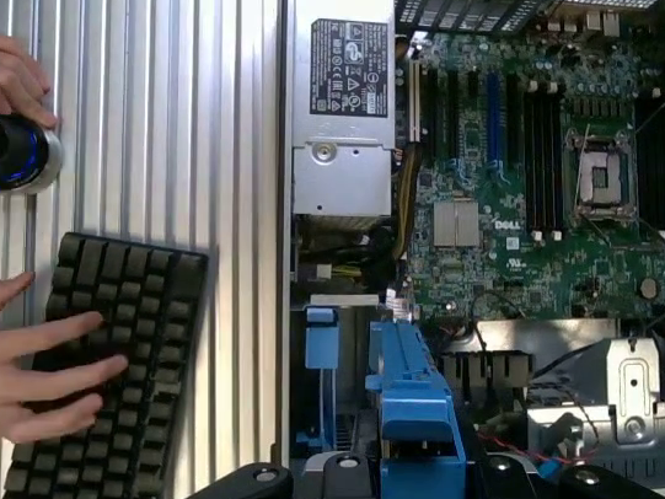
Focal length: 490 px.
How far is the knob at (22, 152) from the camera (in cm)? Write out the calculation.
Physical size ≈ 6.6 cm
Opposite edges: (22, 116), (22, 193)
Size in the image = 193 - 116 = 77 px
Depth = focal length · physical size / size in the image = 490 · 6.6 / 77 = 42.0 cm
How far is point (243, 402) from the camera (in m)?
0.442
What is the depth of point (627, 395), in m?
0.399
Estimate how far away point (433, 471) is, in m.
0.101
